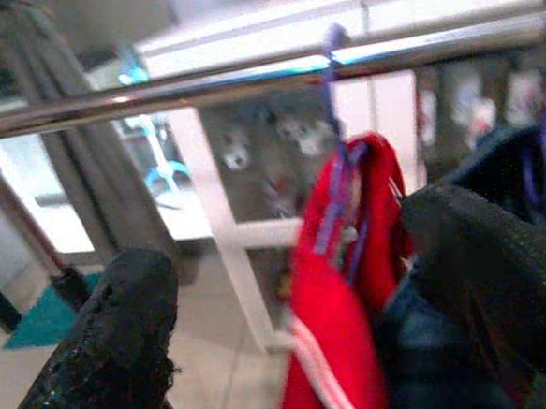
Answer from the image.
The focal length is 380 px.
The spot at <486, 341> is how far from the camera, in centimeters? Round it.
Close to 8 cm.
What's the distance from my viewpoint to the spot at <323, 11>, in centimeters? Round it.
Around 49 cm.
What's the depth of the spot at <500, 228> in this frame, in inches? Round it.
3 in or so.
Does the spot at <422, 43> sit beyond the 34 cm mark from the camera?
nope
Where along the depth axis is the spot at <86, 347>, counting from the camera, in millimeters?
Maybe 63 mm.
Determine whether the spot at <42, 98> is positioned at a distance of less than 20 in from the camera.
nope
